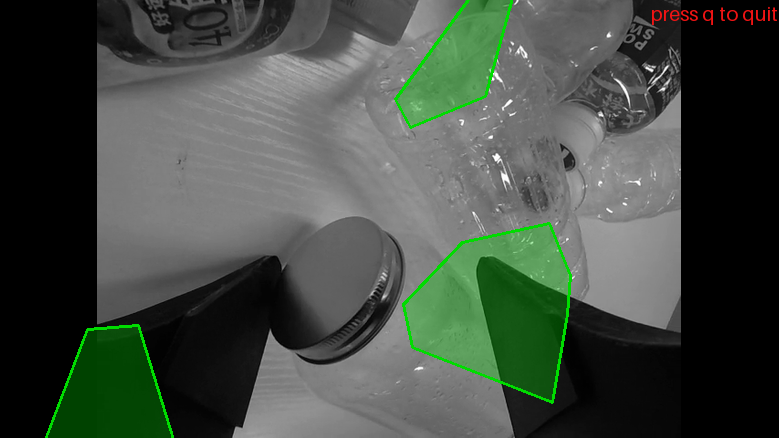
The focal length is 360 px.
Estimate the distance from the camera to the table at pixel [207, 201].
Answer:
13 cm.
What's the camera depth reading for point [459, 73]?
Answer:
11 cm.
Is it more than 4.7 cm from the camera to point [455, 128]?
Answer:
Yes.
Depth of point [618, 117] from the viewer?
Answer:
19 cm.
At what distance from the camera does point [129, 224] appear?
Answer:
12 cm.
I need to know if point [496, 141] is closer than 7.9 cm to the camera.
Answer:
No.
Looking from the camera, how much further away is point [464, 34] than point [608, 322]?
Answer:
4 cm.
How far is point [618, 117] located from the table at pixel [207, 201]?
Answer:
21 cm.
